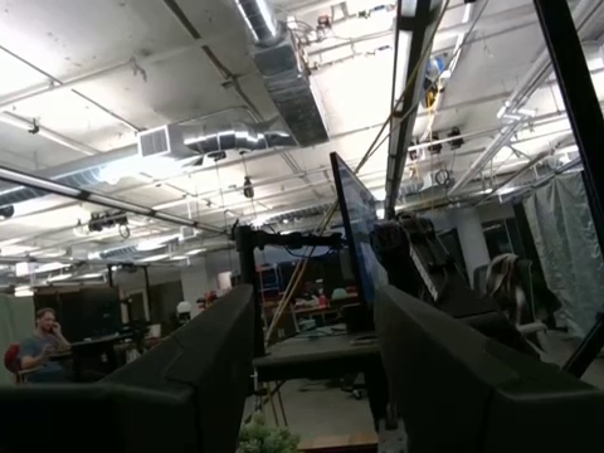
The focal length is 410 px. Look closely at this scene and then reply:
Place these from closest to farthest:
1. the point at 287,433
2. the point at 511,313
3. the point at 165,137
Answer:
the point at 287,433 → the point at 511,313 → the point at 165,137

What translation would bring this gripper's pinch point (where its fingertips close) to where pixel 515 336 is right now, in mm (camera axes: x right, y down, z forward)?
(184, 77, 257)

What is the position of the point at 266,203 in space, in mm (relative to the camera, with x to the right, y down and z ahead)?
(-489, -312, 5474)

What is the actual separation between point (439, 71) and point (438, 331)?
3.923m

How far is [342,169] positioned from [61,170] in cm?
355.9

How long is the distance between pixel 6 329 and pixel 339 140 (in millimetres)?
4151

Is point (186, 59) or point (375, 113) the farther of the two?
point (375, 113)

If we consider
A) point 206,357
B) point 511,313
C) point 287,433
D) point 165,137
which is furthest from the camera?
point 165,137

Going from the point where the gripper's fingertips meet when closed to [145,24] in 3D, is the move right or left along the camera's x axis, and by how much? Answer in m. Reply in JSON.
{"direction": "left", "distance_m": 1.036}

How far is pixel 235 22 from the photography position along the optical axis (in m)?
2.756

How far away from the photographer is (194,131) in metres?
3.541

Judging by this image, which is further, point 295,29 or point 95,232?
point 95,232

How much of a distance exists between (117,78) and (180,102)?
0.583 meters

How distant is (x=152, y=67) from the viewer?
300.4 cm

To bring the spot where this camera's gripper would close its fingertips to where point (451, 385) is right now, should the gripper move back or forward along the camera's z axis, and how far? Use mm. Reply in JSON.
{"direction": "back", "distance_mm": 41}

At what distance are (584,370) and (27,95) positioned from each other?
3.616 meters

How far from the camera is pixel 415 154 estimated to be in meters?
5.295

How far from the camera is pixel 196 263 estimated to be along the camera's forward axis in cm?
525.6

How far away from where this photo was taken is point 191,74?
319.1 cm

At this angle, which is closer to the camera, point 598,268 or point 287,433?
point 287,433

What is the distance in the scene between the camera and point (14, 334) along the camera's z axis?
4.177 metres

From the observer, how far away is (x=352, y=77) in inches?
137.50

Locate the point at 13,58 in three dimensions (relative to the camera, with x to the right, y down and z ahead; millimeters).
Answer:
(-1950, -1136, 2623)

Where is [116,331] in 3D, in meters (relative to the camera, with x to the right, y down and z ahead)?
(-2.184, 1.236, 4.641)

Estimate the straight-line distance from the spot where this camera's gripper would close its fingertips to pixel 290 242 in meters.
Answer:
1.281

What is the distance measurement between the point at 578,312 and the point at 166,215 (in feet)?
14.756

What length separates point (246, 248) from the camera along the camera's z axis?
122.6 cm
